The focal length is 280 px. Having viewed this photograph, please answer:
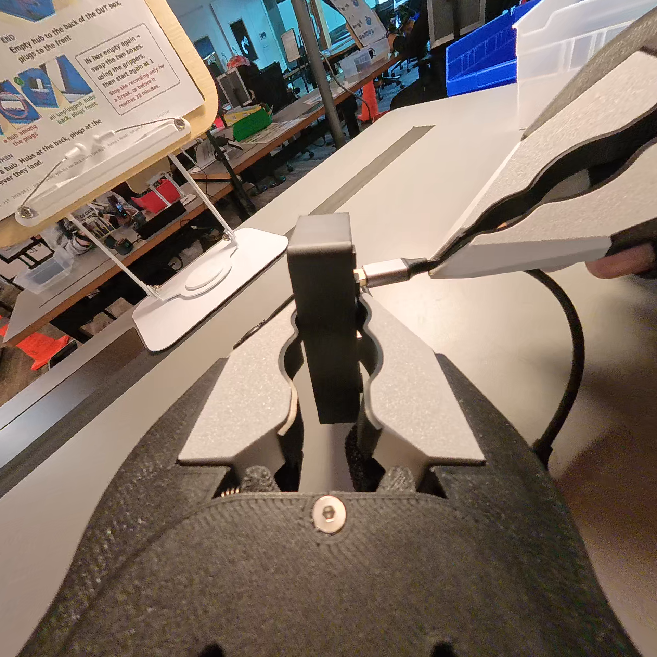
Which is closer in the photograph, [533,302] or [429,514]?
[429,514]

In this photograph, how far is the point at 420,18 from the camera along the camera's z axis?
164.8cm

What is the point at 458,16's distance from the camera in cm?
126.7

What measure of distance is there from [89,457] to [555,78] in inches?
23.80

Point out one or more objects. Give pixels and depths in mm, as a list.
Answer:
- grey table (444, 337): 197 mm
- silver USB plug (387, 272): 135 mm
- black USB hub (321, 284): 103 mm
- white document stand (209, 284): 373 mm

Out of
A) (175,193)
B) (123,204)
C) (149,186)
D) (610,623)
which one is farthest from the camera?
(123,204)

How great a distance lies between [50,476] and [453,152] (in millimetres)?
586

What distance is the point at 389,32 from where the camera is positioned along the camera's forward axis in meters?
1.97

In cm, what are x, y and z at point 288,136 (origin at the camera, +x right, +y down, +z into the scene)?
(-23.0, -110.7, 158.7)

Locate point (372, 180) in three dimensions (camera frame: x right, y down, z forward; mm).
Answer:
(66, -225, 419)

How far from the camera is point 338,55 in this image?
12.998 ft

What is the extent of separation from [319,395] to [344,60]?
2666 mm

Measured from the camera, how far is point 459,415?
2.89 inches

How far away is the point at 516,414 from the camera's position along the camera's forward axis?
150 mm

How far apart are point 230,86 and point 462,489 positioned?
13.239 feet

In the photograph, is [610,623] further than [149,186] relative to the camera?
No

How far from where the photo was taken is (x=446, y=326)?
0.20 metres

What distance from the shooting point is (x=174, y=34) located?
321 millimetres
